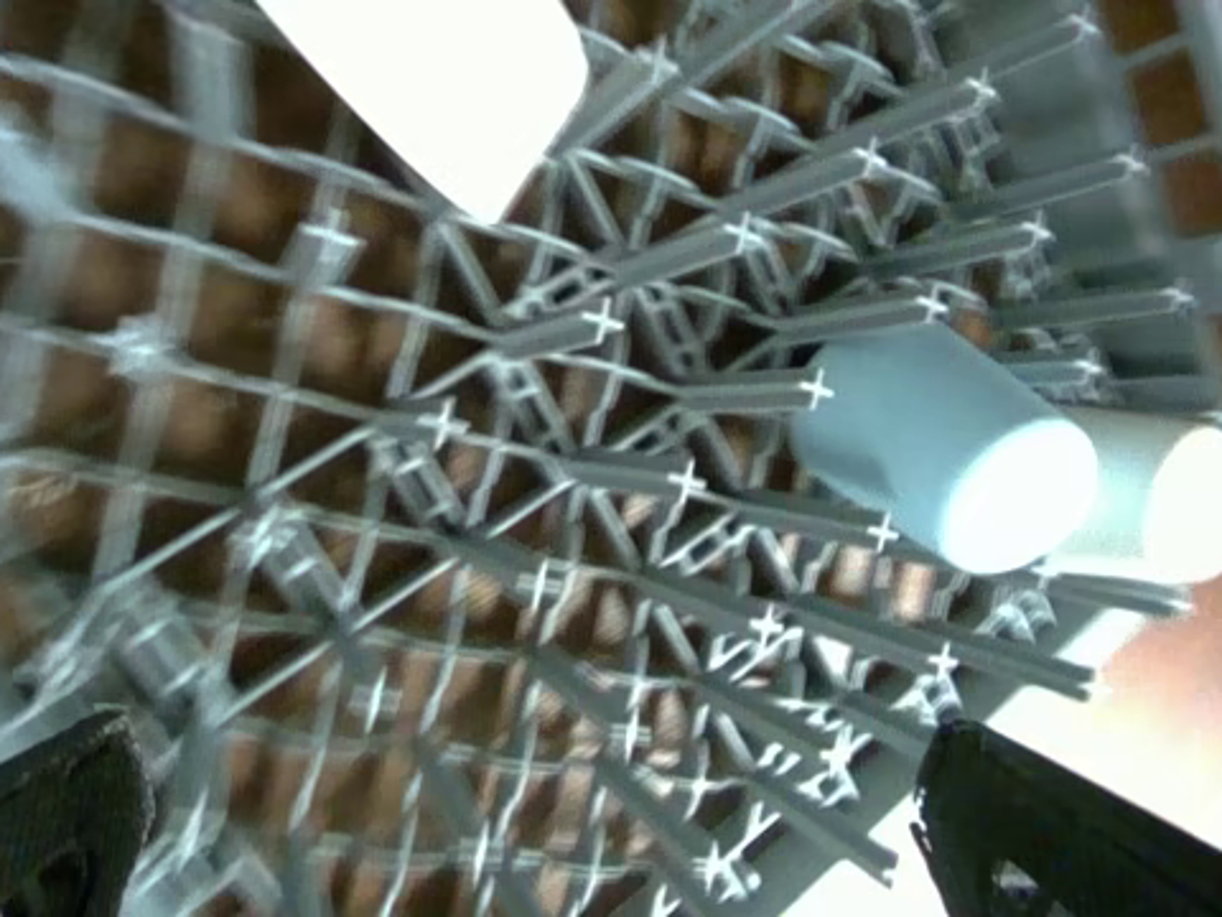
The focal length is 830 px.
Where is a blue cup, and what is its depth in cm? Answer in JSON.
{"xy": [925, 457], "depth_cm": 26.9}
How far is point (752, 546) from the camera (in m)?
0.346
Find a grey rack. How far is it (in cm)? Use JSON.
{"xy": [490, 510], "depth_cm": 30.6}
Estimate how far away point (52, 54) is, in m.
0.245
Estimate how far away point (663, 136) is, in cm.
31.6
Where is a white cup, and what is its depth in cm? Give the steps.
Pixel: (1187, 500)
Edges: (1147, 580), (1166, 418)
Size in the image = √((1166 − 1147)² + (580 − 418)²) = 163 px
True size ≈ 5.9 cm
Distance from the camera = focal length × true size ÷ size in the image = 830 × 5.9 ÷ 163 = 30.0 cm
